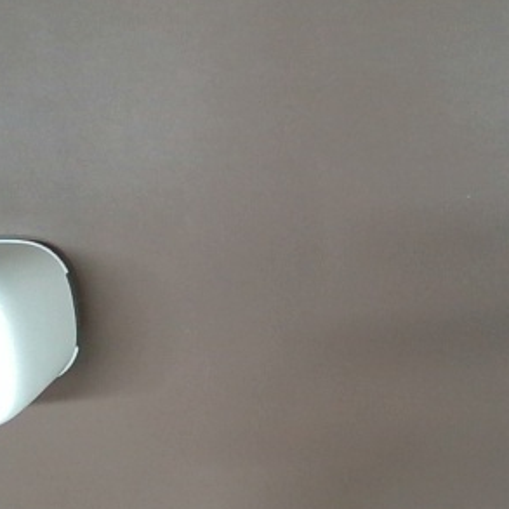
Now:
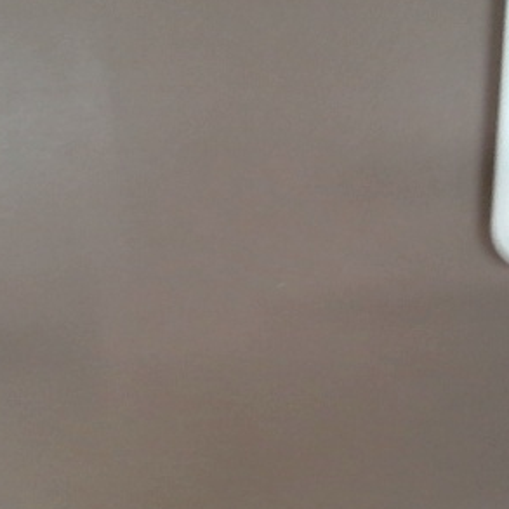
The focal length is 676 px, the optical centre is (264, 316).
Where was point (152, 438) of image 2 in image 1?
[360, 326]
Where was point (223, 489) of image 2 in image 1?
[416, 370]
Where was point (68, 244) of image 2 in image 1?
[303, 164]
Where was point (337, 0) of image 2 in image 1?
out of view
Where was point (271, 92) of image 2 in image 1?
[467, 41]
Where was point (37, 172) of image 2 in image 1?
[282, 107]
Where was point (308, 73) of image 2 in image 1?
[496, 25]
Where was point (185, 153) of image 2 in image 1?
[398, 90]
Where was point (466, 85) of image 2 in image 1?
out of view
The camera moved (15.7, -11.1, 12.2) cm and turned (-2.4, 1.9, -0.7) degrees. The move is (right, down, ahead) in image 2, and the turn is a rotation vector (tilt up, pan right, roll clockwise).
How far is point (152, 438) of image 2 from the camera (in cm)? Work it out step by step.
Same point in image 1: (360, 326)
Lens distortion: small
With the camera's turn undone = (360, 326) rotated by (2.4, -1.9, 0.7) degrees = (337, 299)
Parallax in x = 337 - 152 = 185 px
Pixels from centre = 337 - 264 = 73 px
Depth = (focal length * move right - pixels from centre * move ahead) / parallax = (676 * 15.7 - 73 * 12.2) / 185 = (10613.2 - 890.6) / 185 = 9722.6 / 185 = 52.6 cm
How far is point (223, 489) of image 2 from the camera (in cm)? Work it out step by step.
Same point in image 1: (416, 370)
Lens distortion: small
With the camera's turn undone = (416, 370) rotated by (2.4, -1.9, 0.7) degrees = (392, 343)
Parallax in x = 392 - 223 = 169 px
Pixels from centre = 392 - 264 = 128 px
Depth = (focal length * move right - pixels from centre * move ahead) / parallax = (676 * 15.7 - 128 * 12.2) / 169 = (10613.2 - 1561.6) / 169 = 9051.6 / 169 = 53.6 cm
